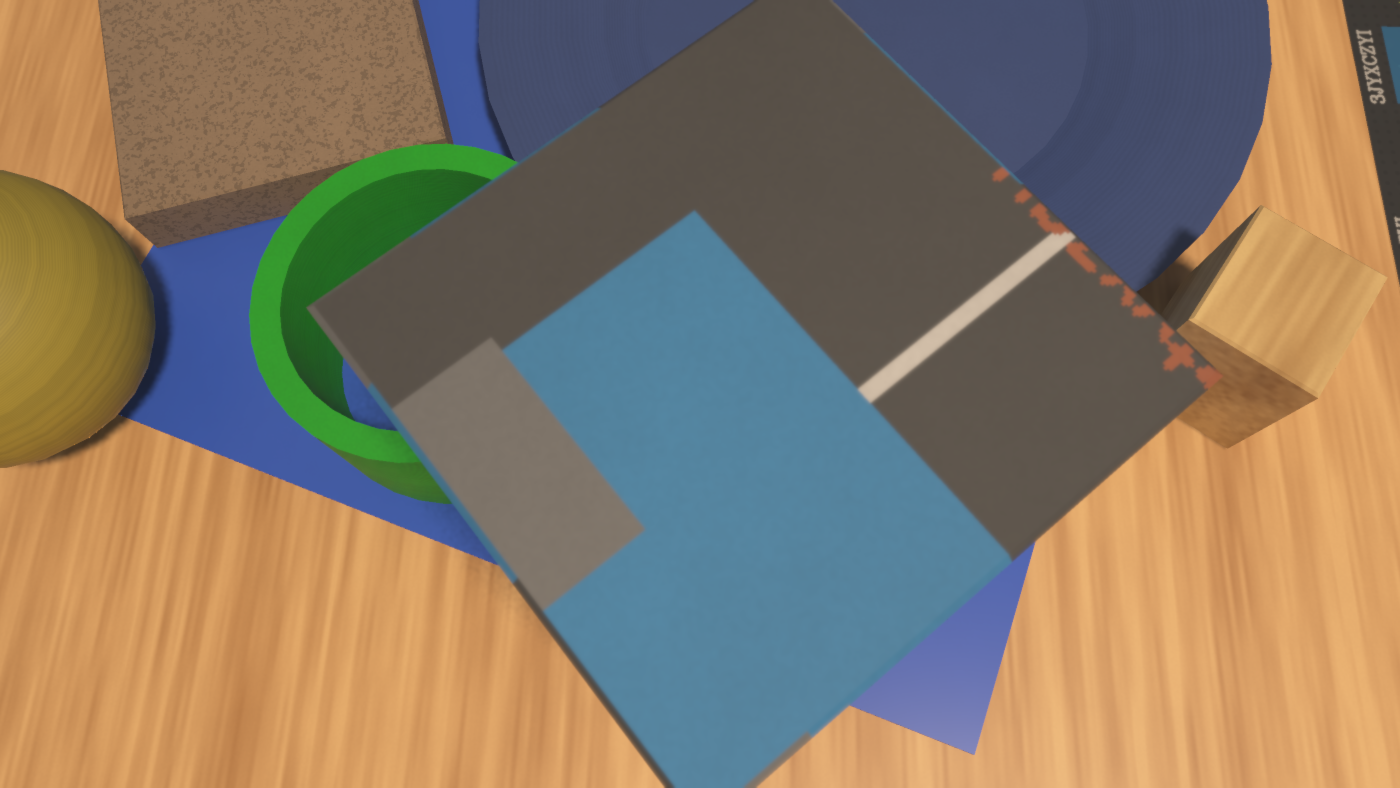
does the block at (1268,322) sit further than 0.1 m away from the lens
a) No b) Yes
b)
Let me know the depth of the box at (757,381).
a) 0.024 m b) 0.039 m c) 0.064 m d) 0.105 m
d)
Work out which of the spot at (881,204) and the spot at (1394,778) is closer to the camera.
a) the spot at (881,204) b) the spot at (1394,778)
a)
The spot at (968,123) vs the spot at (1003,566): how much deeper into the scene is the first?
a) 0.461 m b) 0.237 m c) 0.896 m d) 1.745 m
b)
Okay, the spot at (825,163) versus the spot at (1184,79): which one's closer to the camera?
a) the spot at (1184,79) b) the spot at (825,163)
b)
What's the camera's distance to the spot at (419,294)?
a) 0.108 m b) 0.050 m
a)
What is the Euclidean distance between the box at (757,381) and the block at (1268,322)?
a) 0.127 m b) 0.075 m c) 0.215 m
c)
